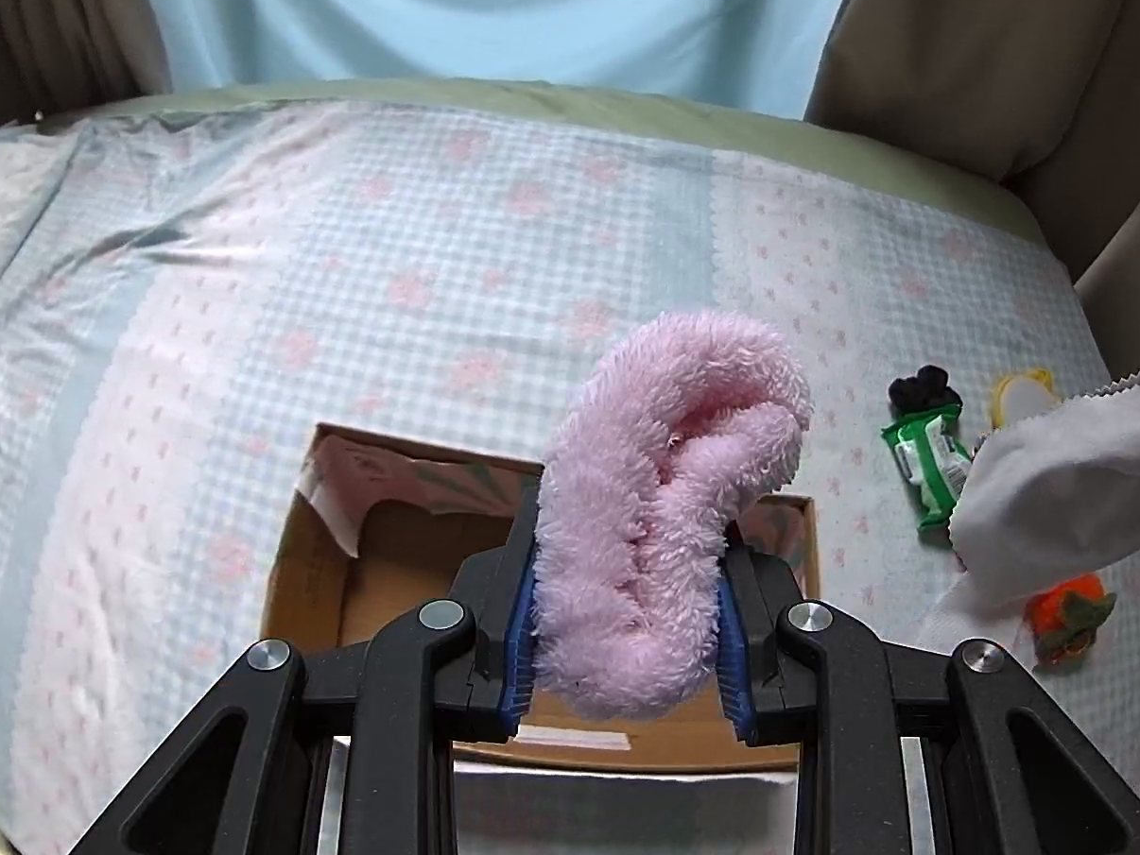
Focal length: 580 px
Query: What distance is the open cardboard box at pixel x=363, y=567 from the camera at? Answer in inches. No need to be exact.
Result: That's 15 in.
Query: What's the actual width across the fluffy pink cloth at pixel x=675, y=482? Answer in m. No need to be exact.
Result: I'd put it at 0.03 m.
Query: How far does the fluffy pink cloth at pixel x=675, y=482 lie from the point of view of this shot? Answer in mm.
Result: I'd estimate 94 mm.
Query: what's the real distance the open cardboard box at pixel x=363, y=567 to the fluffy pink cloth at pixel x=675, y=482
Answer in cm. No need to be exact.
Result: It comes to 36 cm.
